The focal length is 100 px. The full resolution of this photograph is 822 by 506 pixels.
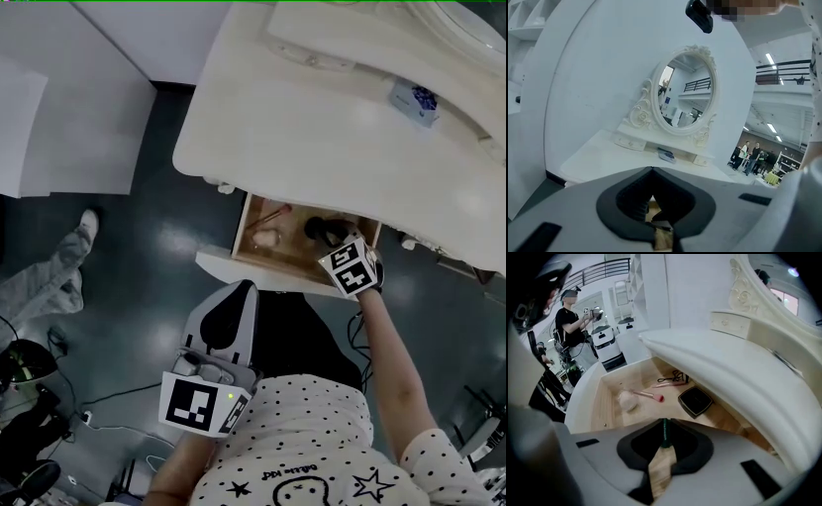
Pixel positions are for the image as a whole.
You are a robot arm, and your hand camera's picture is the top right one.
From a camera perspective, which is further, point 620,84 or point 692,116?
point 692,116

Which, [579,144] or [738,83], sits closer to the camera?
[579,144]

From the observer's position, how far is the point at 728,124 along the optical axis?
0.898 metres

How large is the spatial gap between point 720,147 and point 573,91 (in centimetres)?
134.9

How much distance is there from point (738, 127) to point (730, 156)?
1.184 ft

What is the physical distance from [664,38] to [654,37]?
71 millimetres

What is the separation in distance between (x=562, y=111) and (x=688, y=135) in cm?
95.9

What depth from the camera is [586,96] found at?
508 mm

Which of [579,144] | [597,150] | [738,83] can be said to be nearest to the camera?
[597,150]

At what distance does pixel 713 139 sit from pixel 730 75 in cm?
63.2

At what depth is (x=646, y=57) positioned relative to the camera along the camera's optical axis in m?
0.557

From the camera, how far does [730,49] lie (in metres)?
0.724

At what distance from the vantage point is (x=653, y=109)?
612 mm

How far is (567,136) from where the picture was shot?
519 millimetres

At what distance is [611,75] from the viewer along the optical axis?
52.7 centimetres

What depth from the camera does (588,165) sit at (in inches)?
10.67

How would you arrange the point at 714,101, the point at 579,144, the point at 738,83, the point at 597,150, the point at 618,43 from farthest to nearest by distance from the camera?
the point at 738,83
the point at 714,101
the point at 579,144
the point at 618,43
the point at 597,150

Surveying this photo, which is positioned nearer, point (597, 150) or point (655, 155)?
point (597, 150)

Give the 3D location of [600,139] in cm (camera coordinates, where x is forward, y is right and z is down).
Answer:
(46.8, -35.1, 7.9)

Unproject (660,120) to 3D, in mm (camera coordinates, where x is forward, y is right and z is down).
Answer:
(647, -32, -34)

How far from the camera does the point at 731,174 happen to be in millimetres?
3570

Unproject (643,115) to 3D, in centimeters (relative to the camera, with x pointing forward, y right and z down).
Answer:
(59.8, -13.5, -6.9)

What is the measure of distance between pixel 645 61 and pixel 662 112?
370 mm
